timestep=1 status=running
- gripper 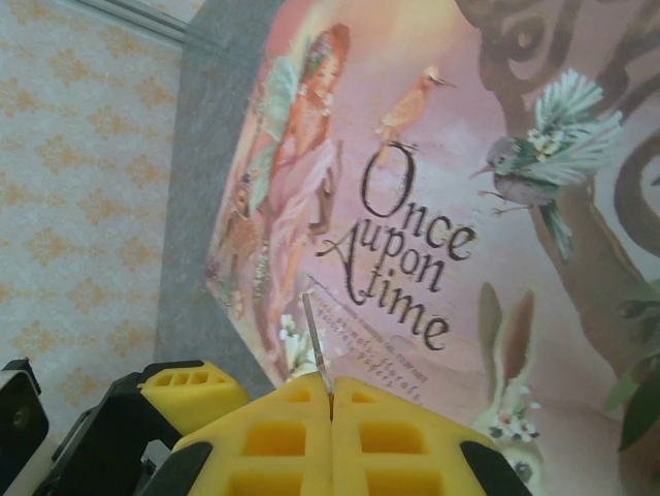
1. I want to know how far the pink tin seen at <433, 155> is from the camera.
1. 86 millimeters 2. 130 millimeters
2.
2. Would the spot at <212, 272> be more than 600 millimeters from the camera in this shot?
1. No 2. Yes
1.
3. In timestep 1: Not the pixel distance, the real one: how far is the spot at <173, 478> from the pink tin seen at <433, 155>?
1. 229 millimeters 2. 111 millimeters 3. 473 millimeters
2.
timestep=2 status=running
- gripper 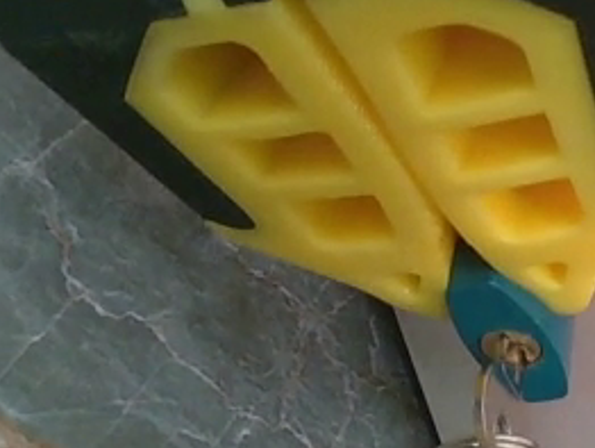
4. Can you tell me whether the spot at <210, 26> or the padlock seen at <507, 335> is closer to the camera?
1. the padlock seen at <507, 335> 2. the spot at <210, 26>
2.
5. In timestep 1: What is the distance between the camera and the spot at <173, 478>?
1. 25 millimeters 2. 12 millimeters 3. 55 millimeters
3.
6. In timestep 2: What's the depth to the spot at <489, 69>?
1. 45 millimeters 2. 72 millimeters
2.
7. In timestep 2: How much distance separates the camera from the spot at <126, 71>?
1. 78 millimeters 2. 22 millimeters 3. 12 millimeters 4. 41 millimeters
1.
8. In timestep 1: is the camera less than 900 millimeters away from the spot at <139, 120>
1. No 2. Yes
2.
